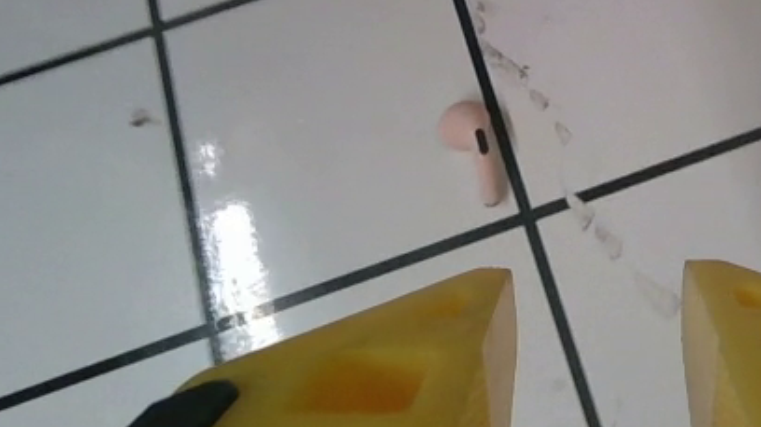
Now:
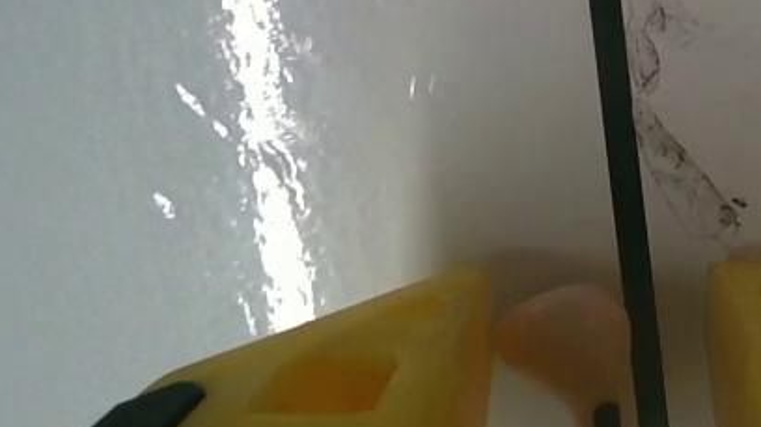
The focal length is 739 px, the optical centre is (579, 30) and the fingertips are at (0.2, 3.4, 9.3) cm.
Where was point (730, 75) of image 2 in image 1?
[511, 21]
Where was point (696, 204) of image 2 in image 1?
[509, 72]
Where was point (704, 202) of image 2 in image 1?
[512, 70]
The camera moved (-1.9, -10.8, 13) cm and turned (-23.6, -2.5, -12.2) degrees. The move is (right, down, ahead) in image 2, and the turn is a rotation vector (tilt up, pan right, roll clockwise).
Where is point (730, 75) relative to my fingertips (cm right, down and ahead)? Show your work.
In image 1: (511, 21)
Lens distortion: small
Without the rotation = (511, 21) rotated by (23.6, 2.5, 12.2) degrees = (577, -313)
Parallax in y = -313 − 75 = -388 px
Pixels from centre = -313 − 30 = -343 px
Depth = (focal length × move down − pixels from centre × move ahead) ÷ parallax = (739 × (-10.8) − (-343) × 13) ÷ (-388) = (-7981.2 − (-4459)) ÷ (-388) = -3522.2 ÷ (-388) = 9.1 cm
Right of the camera = (x − centre x) × depth ÷ focal length = (730 − 579) × 9.1 ÷ 739 = 1.9 cm
Down from the camera = (y − centre y) × depth ÷ focal length = (75 − 30) × 9.1 ÷ 739 = 0.6 cm
Offset = (right, down, depth) − fingertips = (1.9, 0.6, 9.1) − (0.2, 3.4, 9.3) = (1.7, -2.8, -0.2) cm
Would closing now pinch that exact spot? no
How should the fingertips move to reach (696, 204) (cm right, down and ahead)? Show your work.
In image 1: (509, 72)
Lens distortion: small
Without the rotation = (509, 72) rotated by (23.6, 2.5, 12.2) degrees = (564, -255)
Parallax in y = -255 − 204 = -459 px
Pixels from centre = -255 − 30 = -285 px
Depth = (focal length × move down − pixels from centre × move ahead) ÷ parallax = (739 × (-10.8) − (-285) × 13) ÷ (-459) = (-7981.2 − (-3705)) ÷ (-459) = -4276.2 ÷ (-459) = 9.3 cm
Right of the camera = (x − centre x) × depth ÷ focal length = (696 − 579) × 9.3 ÷ 739 = 1.5 cm
Down from the camera = (y − centre y) × depth ÷ focal length = (204 − 30) × 9.3 ÷ 739 = 2.2 cm
Offset = (right, down, depth) − fingertips = (1.5, 2.2, 9.3) − (0.2, 3.4, 9.3) = (1.3, -1.2, 0.0) cm
Would closing now pinch that exact spot? maybe
